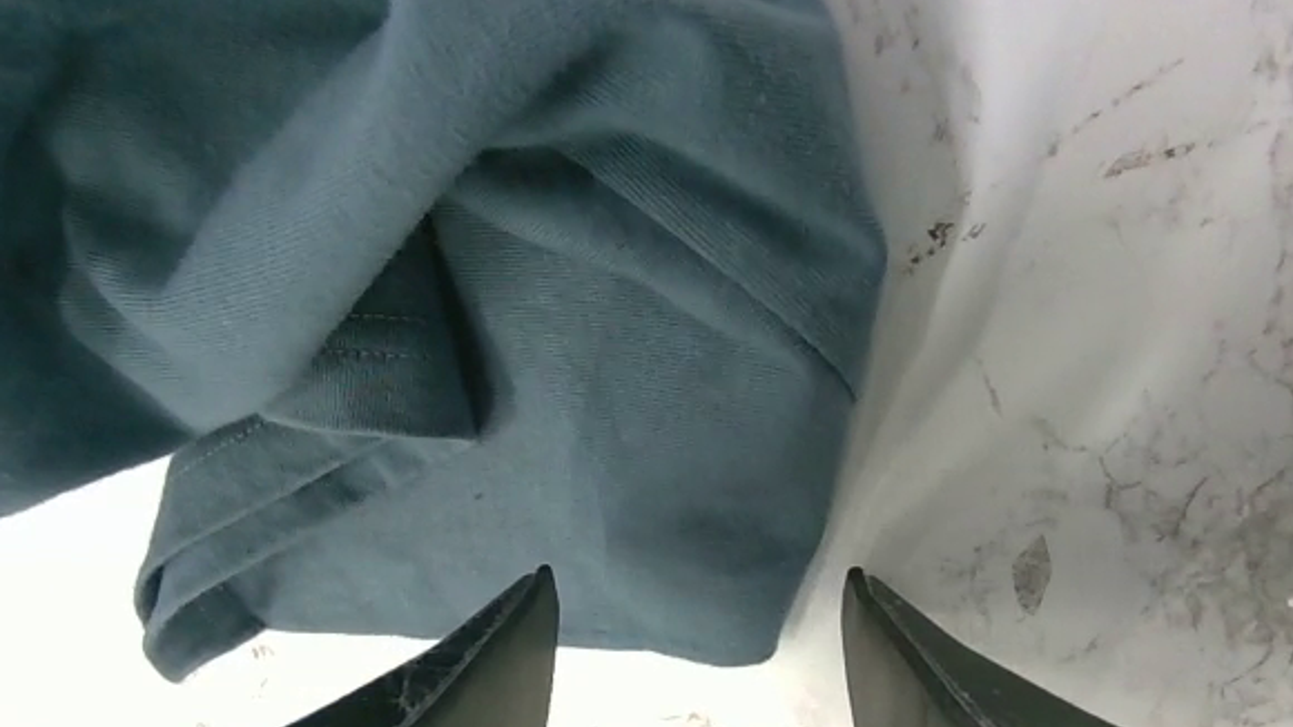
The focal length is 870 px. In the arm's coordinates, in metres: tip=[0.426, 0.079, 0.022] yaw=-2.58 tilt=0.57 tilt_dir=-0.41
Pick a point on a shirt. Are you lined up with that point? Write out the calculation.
Shirt: pixel (558, 384)
Going straight down, the gripper lands at: (710, 578)
Offset right in the picture ≈ -0.031 m
Offset up in the picture ≈ 0.032 m
Picture right, in the arm's axes = (cos(yaw), sin(yaw)) = (cos(-2.58), sin(-2.58)) = (-0.846, -0.533)
Picture up, in the arm's axes = (-sin(yaw), cos(yaw)) = (0.533, -0.846)
Move = offset right × picture right + offset up × picture up = -0.031 × (-0.846, -0.533) + 0.032 × (0.533, -0.846) = (0.043, -0.011) m
New position = tip + move = (0.426, 0.079) + (0.043, -0.011) = (0.469, 0.068) m
Length of the move = √(0.043² + (-0.011)²) = 0.044 m
Lined up (within 0.02 m)? 0.044 ≥ 0.02, so no
